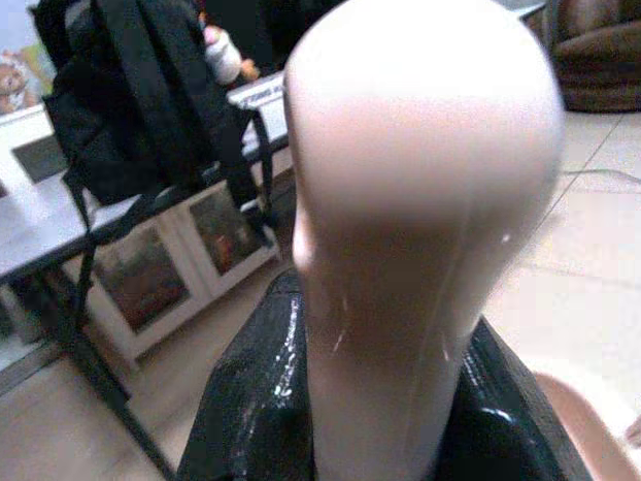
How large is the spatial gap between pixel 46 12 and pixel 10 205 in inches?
20.29

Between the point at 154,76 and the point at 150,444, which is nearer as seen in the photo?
the point at 154,76

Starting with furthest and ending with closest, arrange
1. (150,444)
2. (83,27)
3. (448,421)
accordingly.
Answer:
1. (150,444)
2. (83,27)
3. (448,421)

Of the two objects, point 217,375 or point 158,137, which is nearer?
point 217,375

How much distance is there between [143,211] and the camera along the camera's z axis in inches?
24.56

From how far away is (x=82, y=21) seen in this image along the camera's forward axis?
20.51 inches

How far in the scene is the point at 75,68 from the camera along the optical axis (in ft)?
1.86

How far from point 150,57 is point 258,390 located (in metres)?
0.58

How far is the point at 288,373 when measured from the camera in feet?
0.19

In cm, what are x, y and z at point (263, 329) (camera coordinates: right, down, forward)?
(-0.9, 1.4, 6.6)

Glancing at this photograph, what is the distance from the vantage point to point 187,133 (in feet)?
1.95

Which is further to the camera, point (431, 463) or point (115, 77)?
point (115, 77)

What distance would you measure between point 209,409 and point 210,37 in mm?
751

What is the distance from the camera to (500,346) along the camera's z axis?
0.207 feet

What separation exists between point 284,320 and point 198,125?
0.58 metres

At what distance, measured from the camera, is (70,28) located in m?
0.53

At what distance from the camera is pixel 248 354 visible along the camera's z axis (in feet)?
0.20

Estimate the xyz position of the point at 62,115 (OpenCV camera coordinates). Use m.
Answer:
(-0.378, -0.183, 0.616)

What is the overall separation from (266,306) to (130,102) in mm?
602

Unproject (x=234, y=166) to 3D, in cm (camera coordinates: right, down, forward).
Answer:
(-13.0, -11.1, 63.5)

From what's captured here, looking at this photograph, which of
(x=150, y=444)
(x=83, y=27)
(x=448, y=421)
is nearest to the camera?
(x=448, y=421)

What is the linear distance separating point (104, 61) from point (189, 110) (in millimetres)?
118

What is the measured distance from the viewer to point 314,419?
0.200ft
